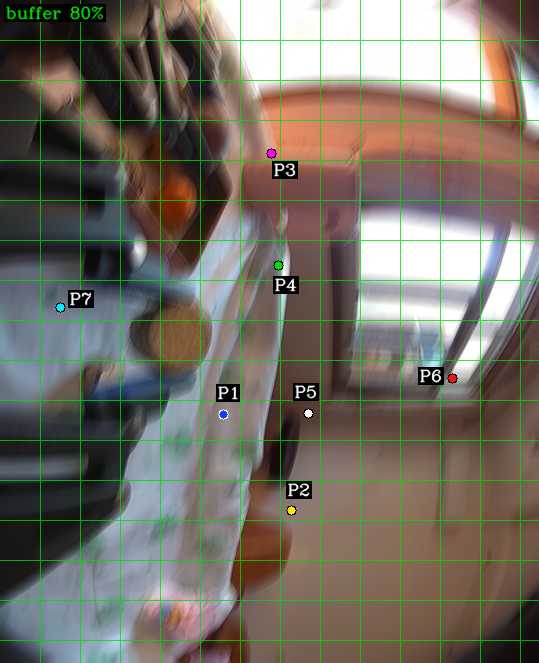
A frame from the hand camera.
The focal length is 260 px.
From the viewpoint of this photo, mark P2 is 76 inches away.
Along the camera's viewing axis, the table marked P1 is 15 inches out.
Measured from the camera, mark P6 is 76 inches away.
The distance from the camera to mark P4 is 19 inches.
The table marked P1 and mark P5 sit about 91 inches from each other.
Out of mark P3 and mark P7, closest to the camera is mark P7.
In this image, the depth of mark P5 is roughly 98 inches.
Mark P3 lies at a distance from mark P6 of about 101 inches.
